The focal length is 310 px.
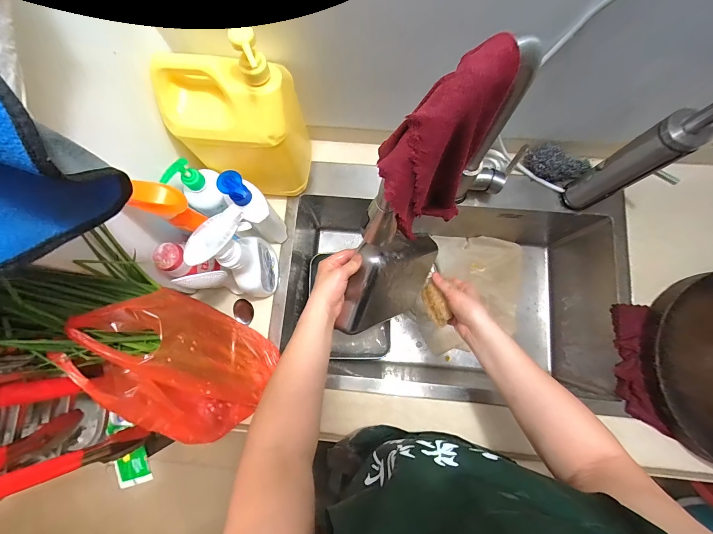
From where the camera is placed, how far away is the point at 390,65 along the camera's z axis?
0.650 metres

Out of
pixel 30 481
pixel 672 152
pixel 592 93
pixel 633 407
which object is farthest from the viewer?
pixel 592 93

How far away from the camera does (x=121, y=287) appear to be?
0.398 m

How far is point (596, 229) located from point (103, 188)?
2.673 ft

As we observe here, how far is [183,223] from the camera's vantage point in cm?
42.4

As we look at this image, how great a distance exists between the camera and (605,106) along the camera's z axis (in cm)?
58.0

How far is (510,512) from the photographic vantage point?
23.7 cm

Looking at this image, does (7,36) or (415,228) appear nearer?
(7,36)

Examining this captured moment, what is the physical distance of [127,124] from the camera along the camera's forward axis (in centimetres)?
39.2

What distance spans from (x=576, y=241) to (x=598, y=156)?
20.8 centimetres

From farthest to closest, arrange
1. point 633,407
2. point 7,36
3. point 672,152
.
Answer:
point 633,407 → point 672,152 → point 7,36

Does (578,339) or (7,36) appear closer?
(7,36)

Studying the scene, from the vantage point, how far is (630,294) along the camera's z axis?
573 millimetres

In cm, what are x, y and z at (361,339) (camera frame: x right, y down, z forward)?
(1.3, 18.0, 76.8)

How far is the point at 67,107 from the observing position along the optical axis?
0.319 metres

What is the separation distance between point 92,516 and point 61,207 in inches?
69.15

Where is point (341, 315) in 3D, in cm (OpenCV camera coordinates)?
(-2.7, 8.9, 55.9)

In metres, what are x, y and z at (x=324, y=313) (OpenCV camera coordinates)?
(-0.047, 0.068, 0.456)

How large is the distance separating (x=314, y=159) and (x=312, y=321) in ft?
1.177

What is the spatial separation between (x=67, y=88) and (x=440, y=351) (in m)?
0.785

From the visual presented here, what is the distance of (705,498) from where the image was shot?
939 mm

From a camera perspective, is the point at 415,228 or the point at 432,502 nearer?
the point at 432,502

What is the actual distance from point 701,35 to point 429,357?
2.321 feet
